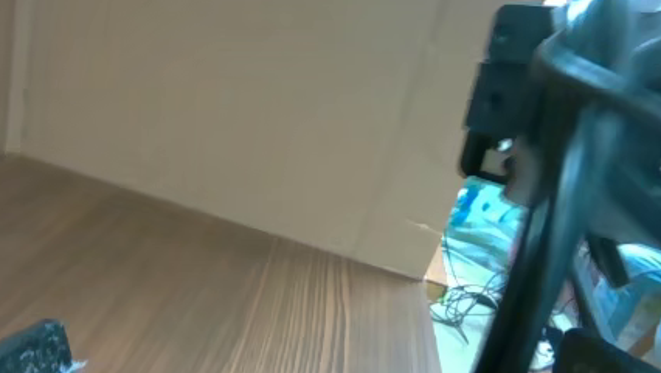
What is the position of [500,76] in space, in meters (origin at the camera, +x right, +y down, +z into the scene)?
(0.063, -0.041, 0.188)

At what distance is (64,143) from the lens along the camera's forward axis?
885 millimetres

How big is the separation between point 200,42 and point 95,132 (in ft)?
0.848

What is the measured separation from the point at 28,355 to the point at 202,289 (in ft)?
2.198

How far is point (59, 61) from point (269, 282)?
0.511 m

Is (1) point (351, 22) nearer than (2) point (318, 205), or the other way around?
(1) point (351, 22)

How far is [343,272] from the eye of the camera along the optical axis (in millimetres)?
879

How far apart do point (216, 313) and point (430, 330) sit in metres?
0.341

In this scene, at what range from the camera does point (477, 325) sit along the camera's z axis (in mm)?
2377

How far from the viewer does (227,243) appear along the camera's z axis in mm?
850

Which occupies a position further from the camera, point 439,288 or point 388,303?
point 439,288

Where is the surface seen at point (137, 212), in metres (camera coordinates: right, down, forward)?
(-0.331, 0.043, 0.852)

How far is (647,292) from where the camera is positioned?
1580 millimetres

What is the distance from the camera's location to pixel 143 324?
63.3cm

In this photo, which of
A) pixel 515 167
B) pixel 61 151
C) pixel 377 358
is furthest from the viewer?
pixel 61 151

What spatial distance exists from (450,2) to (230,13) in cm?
33.7

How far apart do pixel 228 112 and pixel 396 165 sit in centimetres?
29.5

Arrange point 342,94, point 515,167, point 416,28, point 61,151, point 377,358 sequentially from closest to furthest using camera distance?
point 515,167 < point 377,358 < point 416,28 < point 342,94 < point 61,151

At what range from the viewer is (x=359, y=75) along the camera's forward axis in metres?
0.795

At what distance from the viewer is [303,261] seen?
871 millimetres

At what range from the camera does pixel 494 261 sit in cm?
269.2

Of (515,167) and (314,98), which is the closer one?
(515,167)

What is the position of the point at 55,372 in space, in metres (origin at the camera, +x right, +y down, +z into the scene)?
(-0.050, 0.033, 0.090)
